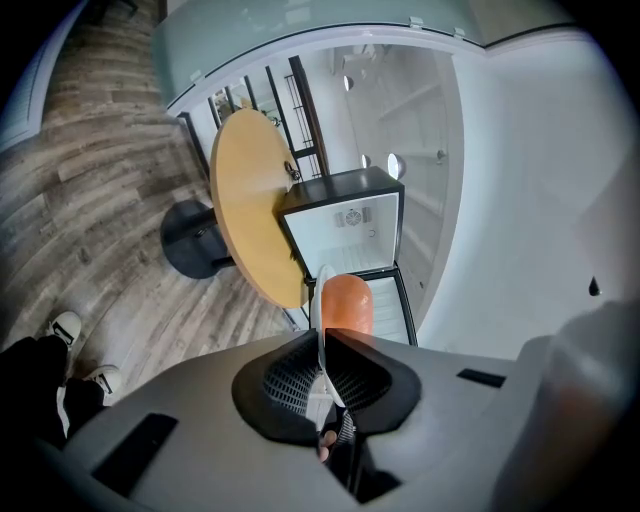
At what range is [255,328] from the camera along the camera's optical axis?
1361 millimetres

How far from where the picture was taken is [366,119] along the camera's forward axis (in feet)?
7.43

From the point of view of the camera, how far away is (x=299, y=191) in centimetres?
64.1

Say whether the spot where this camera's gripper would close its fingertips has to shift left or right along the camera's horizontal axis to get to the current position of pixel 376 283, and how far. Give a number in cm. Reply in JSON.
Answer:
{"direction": "right", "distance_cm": 25.2}

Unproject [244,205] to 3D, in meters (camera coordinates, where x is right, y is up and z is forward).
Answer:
(-0.216, 0.142, 0.386)

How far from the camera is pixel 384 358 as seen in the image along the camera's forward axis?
64 mm

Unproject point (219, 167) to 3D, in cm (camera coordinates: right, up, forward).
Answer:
(-24.3, 21.1, 29.0)

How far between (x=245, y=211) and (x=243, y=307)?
1.17m

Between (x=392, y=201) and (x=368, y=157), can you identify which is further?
(x=368, y=157)

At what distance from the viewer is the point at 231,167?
1.096ft

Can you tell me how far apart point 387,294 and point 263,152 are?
81.9 centimetres

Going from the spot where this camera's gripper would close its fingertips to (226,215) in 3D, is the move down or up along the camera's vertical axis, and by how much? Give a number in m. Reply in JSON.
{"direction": "up", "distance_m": 0.148}

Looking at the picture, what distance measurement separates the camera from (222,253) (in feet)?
3.65

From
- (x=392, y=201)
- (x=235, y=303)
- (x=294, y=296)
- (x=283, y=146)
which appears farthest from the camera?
(x=235, y=303)

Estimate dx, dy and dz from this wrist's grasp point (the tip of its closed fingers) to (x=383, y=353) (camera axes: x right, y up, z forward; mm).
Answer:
(25, 2, -42)

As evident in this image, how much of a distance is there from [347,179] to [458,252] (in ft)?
5.52

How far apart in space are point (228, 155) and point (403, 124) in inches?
141.60

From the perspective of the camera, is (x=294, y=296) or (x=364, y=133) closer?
(x=294, y=296)

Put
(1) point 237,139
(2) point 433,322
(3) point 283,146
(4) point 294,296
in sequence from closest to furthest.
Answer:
1. (1) point 237,139
2. (4) point 294,296
3. (3) point 283,146
4. (2) point 433,322

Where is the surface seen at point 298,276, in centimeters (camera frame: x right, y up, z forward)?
(-11.0, -10.0, 72.0)

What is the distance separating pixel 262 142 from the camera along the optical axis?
0.53 meters

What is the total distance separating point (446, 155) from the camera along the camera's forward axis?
178.0cm

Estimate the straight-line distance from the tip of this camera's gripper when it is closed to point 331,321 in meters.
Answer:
0.009

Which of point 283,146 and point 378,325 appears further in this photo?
point 283,146

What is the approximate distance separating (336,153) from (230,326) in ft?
10.85

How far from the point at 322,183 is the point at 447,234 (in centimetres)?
158.8

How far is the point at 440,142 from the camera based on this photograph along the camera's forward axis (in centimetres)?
180.8
